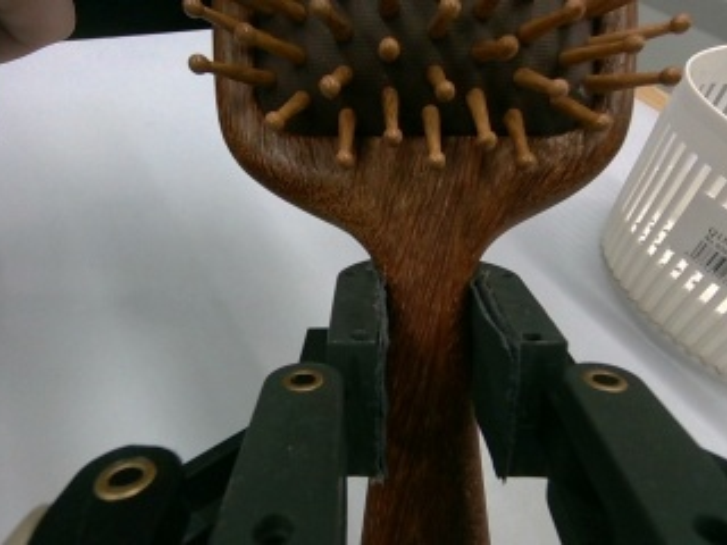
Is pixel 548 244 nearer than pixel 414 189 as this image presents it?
No

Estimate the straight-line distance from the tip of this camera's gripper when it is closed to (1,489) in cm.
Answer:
15.7

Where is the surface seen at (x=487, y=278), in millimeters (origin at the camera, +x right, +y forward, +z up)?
(23, 92, -1)

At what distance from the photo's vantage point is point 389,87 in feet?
0.281

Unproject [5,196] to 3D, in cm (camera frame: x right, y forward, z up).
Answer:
(-18.5, 26.1, 3.9)

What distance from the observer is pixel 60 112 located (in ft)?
1.043

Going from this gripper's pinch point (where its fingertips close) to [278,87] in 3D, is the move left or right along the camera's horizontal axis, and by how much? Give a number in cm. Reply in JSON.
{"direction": "left", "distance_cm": 2.7}

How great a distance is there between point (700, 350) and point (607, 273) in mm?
61

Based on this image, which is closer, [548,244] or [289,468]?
[289,468]

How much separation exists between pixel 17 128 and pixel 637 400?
0.355m

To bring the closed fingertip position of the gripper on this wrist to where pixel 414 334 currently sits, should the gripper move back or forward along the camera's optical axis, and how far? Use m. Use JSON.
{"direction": "back", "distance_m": 0.023}

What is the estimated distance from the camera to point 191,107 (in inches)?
13.29

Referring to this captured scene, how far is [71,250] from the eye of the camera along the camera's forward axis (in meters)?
0.240

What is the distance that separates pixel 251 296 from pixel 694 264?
199 millimetres

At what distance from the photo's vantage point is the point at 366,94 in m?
0.086

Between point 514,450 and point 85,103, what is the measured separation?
35.4 centimetres

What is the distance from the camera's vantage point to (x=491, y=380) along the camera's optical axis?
7.9cm

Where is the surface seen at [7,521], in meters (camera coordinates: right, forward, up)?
(-0.112, 0.159, -0.079)

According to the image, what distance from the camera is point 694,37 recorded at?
1239 mm

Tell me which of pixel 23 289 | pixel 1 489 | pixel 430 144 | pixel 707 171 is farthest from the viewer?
pixel 23 289

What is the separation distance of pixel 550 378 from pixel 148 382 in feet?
0.559

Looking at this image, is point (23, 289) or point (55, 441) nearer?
point (55, 441)

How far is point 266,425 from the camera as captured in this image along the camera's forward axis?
0.058 m

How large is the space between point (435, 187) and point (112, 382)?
0.540 feet

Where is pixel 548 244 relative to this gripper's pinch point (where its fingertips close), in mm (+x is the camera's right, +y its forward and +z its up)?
(94, 168, 23)

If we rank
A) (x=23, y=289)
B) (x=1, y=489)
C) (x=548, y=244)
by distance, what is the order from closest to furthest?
1. (x=1, y=489)
2. (x=23, y=289)
3. (x=548, y=244)

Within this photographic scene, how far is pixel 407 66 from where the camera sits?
0.278ft
